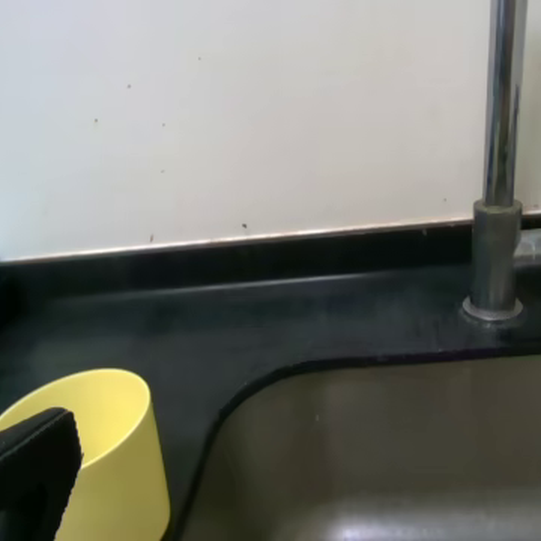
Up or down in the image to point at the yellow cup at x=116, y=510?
Down
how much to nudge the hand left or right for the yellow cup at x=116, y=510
9.1 centimeters left
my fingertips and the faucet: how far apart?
32.7 centimeters
